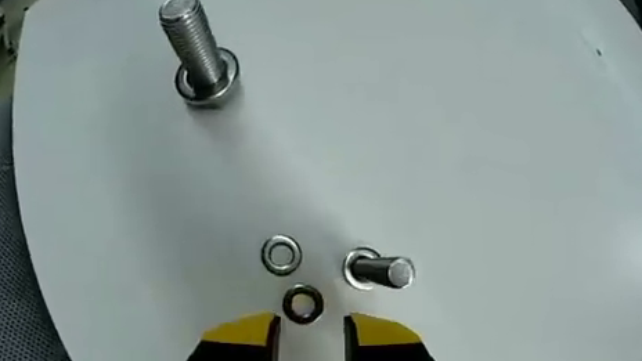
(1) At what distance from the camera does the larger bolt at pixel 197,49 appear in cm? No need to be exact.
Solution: 11 cm
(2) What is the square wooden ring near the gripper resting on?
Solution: The ring near the gripper is round and looks metallic, not square and wooden, and it rests on a pale, smooth surface.
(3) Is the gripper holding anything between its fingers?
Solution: No, the gap between its fingers is empty.
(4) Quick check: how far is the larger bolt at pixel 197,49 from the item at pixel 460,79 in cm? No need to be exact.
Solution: 16 cm
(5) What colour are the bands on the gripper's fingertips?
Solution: Yellow
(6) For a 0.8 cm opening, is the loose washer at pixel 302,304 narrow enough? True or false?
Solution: False
